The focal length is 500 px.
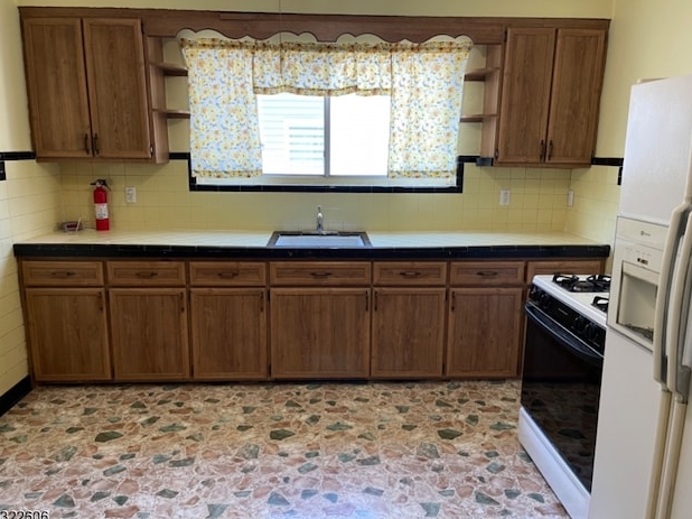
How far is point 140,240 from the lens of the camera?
10.4 ft

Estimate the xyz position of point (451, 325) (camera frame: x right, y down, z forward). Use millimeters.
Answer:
(673, 420, 3214)

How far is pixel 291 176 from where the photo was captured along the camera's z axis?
145 inches

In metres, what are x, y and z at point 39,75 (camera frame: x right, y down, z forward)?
(-1.89, -1.13, 3.11)

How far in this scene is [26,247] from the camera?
9.82ft

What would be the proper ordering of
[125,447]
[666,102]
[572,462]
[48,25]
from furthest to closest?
[48,25] → [125,447] → [572,462] → [666,102]

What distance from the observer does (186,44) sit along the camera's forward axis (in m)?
3.36

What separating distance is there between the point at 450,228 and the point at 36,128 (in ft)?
9.29

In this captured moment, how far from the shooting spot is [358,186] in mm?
3647

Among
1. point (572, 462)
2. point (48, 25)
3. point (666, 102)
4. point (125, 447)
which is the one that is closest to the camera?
point (666, 102)

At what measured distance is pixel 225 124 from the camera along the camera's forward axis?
11.5 feet

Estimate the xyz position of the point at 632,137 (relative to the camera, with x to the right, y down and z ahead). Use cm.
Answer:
(90, -39, 159)

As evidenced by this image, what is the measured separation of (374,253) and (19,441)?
2.16 metres

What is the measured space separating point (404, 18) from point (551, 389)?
242 cm

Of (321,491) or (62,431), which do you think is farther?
(62,431)

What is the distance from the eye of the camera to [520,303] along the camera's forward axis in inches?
127

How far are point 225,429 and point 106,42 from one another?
244cm

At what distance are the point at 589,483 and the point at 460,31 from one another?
269cm

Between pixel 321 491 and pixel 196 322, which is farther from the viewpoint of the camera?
pixel 196 322

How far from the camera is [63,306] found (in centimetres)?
308

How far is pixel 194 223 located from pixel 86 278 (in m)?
0.84

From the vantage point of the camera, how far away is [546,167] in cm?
350

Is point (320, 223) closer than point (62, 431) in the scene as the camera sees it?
No
